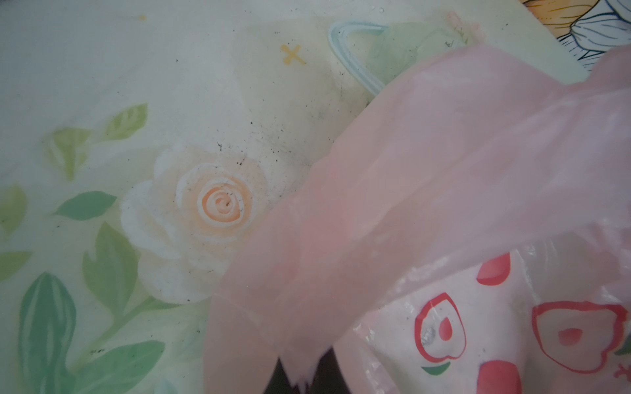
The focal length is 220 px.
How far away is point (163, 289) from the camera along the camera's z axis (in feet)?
0.440

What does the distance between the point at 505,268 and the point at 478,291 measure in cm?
4.0

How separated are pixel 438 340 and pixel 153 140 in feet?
0.830

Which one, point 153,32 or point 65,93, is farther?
point 153,32

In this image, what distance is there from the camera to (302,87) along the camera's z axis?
0.190m

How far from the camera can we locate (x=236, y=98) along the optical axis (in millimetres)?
171

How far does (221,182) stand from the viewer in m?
0.156

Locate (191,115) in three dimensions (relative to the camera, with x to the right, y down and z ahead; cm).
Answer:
(-8.3, -5.0, 15.9)

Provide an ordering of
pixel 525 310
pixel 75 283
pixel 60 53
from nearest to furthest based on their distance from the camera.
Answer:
pixel 75 283
pixel 60 53
pixel 525 310

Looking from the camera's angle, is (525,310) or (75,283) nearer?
(75,283)

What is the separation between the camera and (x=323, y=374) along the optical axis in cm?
6.1

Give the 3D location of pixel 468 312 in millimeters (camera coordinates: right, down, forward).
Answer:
(137, 97, 188)

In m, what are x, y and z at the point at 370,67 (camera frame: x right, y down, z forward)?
(0.061, -0.112, 0.217)

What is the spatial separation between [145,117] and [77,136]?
38 millimetres

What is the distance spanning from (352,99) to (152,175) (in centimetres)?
16.8

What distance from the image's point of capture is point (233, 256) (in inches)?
5.84

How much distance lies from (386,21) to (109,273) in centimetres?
31.3

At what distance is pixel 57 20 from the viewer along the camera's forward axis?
0.483 ft

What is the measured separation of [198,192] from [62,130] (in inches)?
3.37

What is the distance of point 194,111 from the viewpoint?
16.0 centimetres

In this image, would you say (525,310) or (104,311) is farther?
(525,310)

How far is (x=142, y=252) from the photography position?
135 millimetres

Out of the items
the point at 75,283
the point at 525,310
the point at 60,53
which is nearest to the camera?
the point at 75,283
